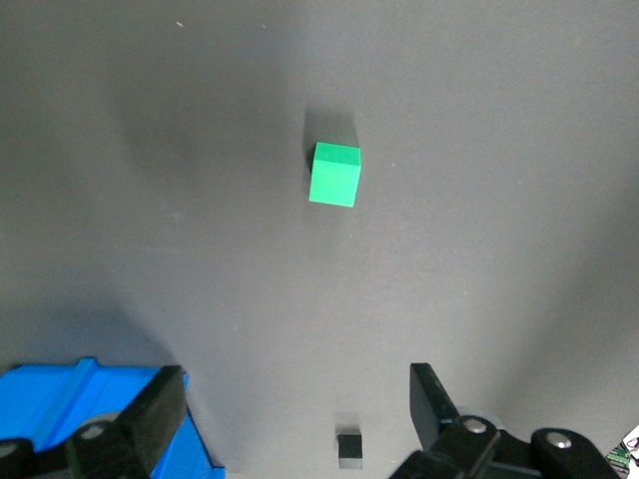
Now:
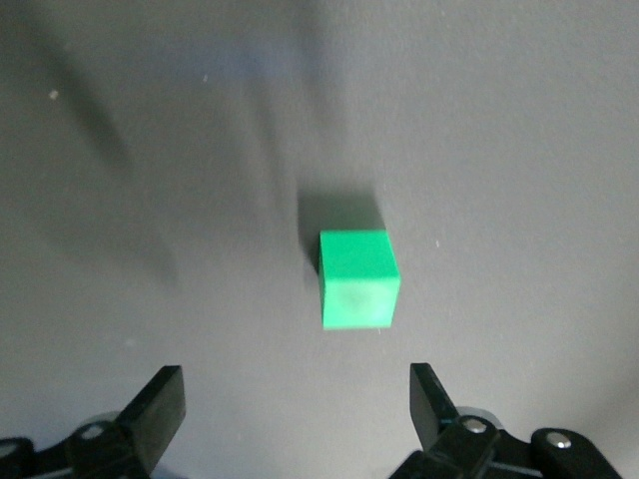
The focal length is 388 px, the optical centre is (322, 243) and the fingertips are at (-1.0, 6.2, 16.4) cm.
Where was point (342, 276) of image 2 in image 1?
[325, 161]
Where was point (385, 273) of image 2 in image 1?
[351, 163]
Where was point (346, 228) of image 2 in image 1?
[334, 142]
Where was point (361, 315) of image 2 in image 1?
[334, 195]
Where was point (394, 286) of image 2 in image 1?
[356, 173]
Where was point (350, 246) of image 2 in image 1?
[334, 149]
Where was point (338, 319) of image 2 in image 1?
[319, 196]
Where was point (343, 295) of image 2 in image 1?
[323, 176]
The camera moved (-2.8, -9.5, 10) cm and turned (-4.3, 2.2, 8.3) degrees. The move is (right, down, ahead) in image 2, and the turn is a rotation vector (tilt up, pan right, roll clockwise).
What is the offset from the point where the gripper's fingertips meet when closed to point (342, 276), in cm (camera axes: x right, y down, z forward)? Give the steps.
Match in image 1: (325, 161)
Lens distortion: small
Corrected for the turn = (325, 161) rotated by (4.3, -2.2, -8.3) degrees = (296, 132)
Parallax in y = 132 - 276 = -144 px
Pixels from centre = 132 - 243 = -111 px
Depth = (focal length × move down - pixels from centre × move ahead) / parallax = (388 × (-9.5) - (-111) × 10) / (-144) = (-3686 - (-1110)) / (-144) = -2576 / (-144) = 17.9 cm
Right of the camera = (x - centre x) × depth / focal length = (342 - 322) × 17.9 / 388 = 0.9 cm
Down from the camera = (y - centre y) × depth / focal length = (276 - 243) × 17.9 / 388 = 1.5 cm
Offset = (right, down, depth) - fingertips = (0.9, 1.5, 17.9) - (-1.0, 6.2, 16.4) = (1.9, -4.7, 1.5) cm
Would the fingertips close on that exact spot? no
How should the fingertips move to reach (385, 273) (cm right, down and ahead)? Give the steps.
Match in image 1: (351, 163)
Lens distortion: small
Corrected for the turn = (351, 163) rotated by (4.3, -2.2, -8.3) degrees = (322, 130)
Parallax in y = 130 - 273 = -143 px
Pixels from centre = 130 - 243 = -113 px
Depth = (focal length × move down - pixels from centre × move ahead) / parallax = (388 × (-9.5) - (-113) × 10) / (-143) = (-3686 - (-1130)) / (-143) = -2556 / (-143) = 17.9 cm
Right of the camera = (x - centre x) × depth / focal length = (385 - 322) × 17.9 / 388 = 2.9 cm
Down from the camera = (y - centre y) × depth / focal length = (273 - 243) × 17.9 / 388 = 1.4 cm
Offset = (right, down, depth) - fingertips = (2.9, 1.4, 17.9) - (-1.0, 6.2, 16.4) = (3.9, -4.8, 1.5) cm
Would the fingertips close on that exact spot? no
